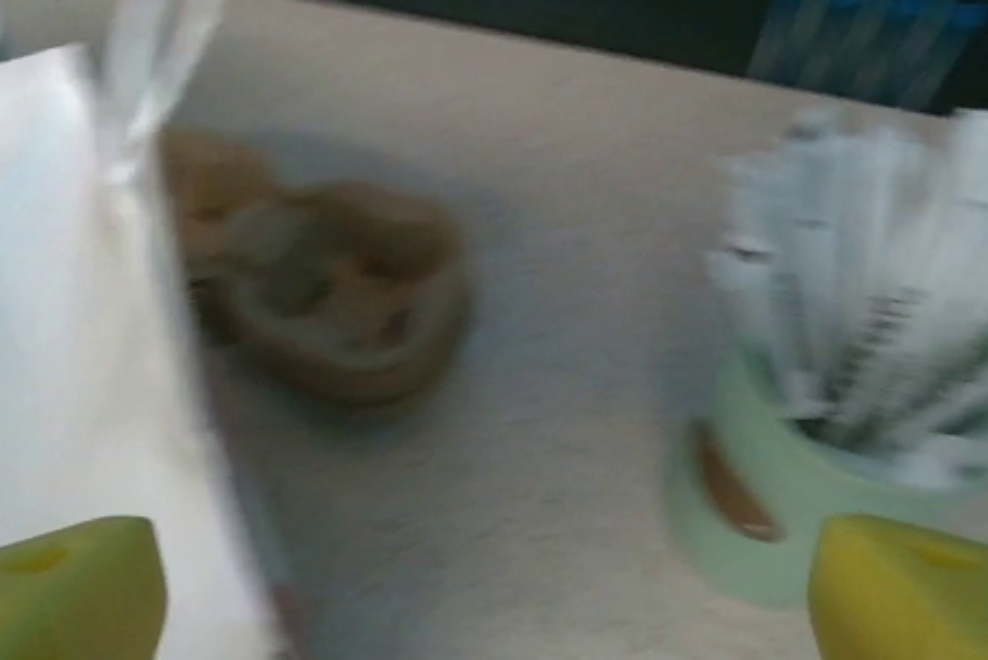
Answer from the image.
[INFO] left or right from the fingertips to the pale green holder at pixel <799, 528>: right
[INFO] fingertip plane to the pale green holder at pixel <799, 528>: 18 cm
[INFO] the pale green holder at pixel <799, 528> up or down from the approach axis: down
